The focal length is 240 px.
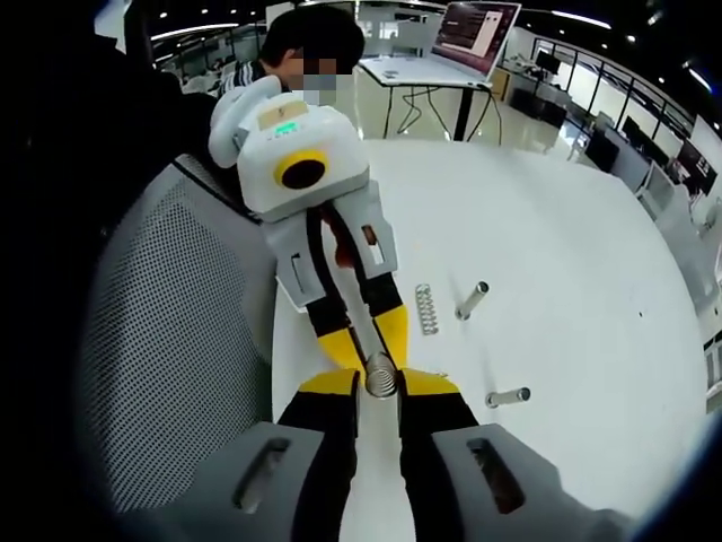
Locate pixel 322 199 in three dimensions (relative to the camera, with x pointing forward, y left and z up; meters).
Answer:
(0.139, 0.029, 0.042)

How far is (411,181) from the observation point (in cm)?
37.5

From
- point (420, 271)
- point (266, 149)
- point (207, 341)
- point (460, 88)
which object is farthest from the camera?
point (460, 88)

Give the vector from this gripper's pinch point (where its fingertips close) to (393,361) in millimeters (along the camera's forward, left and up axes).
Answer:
(16, -11, 3)

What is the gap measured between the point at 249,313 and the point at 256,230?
0.099 m

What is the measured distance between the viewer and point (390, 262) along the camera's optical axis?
0.492 feet

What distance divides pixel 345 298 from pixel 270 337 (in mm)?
104

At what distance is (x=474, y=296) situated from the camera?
0.199m

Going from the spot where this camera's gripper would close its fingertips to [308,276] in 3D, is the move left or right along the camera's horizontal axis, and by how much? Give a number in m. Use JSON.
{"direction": "left", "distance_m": 0.042}

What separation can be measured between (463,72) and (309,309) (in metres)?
0.622

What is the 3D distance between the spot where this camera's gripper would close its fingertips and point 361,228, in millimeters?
91

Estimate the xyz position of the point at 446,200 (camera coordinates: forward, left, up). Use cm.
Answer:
(34.7, -11.8, 10.5)

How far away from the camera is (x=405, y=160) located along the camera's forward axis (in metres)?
0.416

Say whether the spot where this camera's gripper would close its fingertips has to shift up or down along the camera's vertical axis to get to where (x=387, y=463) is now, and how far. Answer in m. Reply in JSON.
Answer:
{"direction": "down", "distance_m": 0.106}

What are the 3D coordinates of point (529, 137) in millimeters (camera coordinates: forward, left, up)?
(2424, -2241, 1836)

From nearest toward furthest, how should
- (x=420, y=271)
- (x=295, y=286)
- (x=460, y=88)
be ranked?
(x=295, y=286) → (x=420, y=271) → (x=460, y=88)

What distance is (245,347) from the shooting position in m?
0.215

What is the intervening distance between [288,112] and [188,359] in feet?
0.628

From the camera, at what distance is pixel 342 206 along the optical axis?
146 millimetres

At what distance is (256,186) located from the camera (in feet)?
0.337

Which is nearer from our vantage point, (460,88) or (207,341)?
(207,341)

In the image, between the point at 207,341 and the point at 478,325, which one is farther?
the point at 478,325

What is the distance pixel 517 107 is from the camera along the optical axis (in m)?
3.026

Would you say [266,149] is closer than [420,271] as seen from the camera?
Yes

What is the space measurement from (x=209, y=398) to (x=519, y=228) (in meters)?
0.441

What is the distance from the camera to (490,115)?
8.721 feet

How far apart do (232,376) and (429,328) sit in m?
0.201
